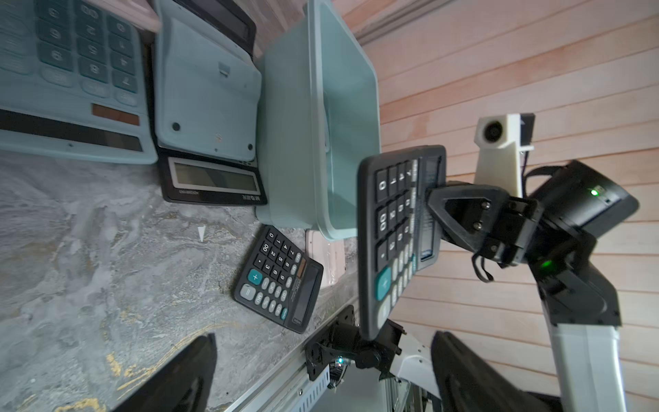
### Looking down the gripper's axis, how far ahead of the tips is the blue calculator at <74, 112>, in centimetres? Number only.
13.3

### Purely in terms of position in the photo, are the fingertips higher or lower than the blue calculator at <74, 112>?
lower

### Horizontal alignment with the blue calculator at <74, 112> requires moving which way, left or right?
left

